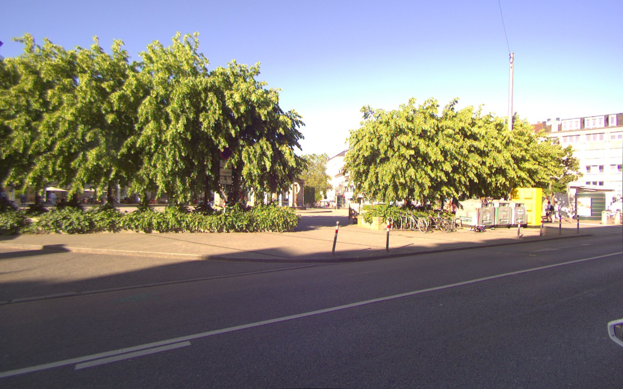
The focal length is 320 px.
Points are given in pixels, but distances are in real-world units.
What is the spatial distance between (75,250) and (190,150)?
539cm

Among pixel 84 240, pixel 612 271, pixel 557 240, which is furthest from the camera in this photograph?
pixel 557 240

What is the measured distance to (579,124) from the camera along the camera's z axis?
68093 mm

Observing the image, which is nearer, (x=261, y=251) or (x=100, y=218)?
(x=261, y=251)

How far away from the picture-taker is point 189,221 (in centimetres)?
1371

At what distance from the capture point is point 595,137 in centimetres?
6857

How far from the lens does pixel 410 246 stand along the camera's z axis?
1073 centimetres

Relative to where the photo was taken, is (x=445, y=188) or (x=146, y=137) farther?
(x=445, y=188)

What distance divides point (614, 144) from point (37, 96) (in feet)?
286

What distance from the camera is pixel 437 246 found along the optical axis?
1092cm

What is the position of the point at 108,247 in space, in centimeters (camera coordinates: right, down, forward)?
(-604, 142, 939)

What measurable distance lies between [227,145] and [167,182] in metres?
2.90

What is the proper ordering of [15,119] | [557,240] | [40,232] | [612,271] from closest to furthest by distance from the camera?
1. [612,271]
2. [15,119]
3. [40,232]
4. [557,240]

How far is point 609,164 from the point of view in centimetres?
6713

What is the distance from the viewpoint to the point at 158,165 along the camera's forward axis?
12513 millimetres

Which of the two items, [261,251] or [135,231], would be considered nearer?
[261,251]

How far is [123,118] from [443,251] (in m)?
12.9

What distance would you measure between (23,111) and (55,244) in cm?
567

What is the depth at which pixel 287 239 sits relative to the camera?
11.8 meters

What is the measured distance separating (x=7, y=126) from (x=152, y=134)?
5114 mm

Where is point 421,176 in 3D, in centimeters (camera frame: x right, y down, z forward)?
(555, -99, 1641)

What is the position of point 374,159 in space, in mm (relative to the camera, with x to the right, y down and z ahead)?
(3259, -1944, 17274)

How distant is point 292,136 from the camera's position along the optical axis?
16108 mm
